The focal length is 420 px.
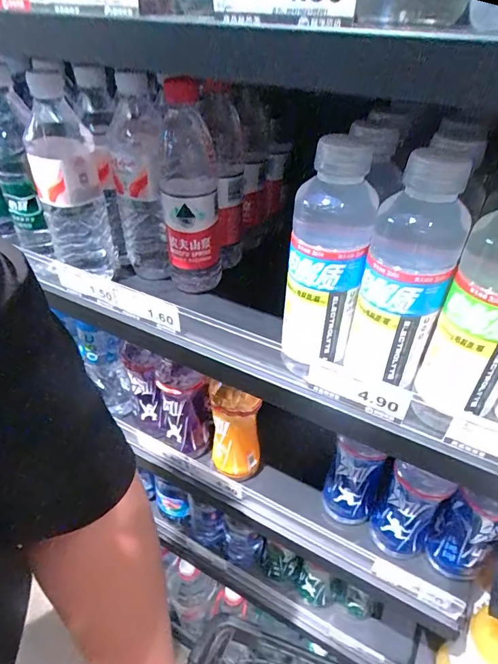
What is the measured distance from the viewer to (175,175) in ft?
1.504

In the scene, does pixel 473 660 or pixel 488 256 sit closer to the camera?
pixel 488 256

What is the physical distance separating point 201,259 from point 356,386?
23.9cm

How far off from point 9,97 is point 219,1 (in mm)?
298

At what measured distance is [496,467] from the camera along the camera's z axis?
33.6 cm

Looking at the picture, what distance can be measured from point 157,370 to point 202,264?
0.167 meters

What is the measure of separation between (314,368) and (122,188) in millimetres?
303

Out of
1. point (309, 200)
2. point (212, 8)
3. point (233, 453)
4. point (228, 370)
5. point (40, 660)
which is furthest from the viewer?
point (40, 660)

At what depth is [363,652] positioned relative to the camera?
661mm

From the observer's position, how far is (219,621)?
19.66 inches

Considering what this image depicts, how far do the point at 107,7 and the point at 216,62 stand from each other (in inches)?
5.32

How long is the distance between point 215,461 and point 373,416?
11.94 inches

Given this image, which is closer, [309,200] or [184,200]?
[309,200]

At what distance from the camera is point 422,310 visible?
12.59 inches

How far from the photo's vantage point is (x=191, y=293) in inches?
21.22

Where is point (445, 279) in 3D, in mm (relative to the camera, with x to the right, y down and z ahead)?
(142, -38, 306)

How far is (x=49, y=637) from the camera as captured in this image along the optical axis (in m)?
1.102

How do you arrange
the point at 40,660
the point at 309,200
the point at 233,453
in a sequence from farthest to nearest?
the point at 40,660
the point at 233,453
the point at 309,200

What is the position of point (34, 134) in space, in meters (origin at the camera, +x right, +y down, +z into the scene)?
(-0.226, -0.207, 0.452)

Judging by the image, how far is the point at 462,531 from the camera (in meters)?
0.482

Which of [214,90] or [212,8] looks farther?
[214,90]

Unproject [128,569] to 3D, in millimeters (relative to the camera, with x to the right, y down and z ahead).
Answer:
(-100, 198, 343)

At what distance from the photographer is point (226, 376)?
1.428 ft
